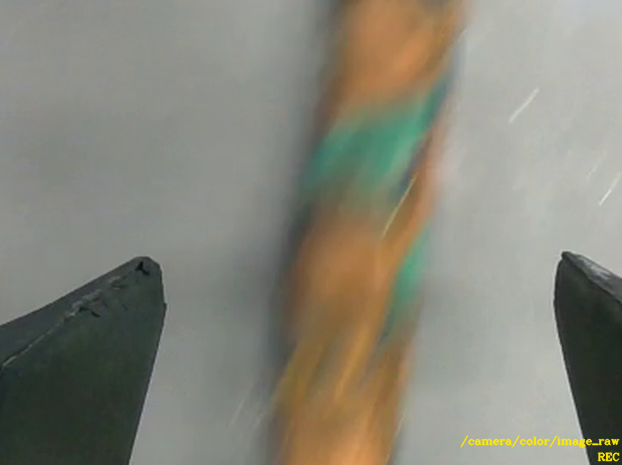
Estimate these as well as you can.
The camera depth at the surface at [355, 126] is 18.4 centimetres.
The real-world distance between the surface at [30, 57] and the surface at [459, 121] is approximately 12.2 centimetres.
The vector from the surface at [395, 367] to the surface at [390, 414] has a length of 1.3 centimetres.
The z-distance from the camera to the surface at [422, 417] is 21.3 centimetres.
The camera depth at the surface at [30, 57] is 18.4 centimetres.
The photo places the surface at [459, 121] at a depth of 19.5 centimetres.
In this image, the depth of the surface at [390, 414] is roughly 19.2 centimetres.
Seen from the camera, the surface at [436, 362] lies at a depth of 21.0 centimetres.
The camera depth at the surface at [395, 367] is 19.1 centimetres.
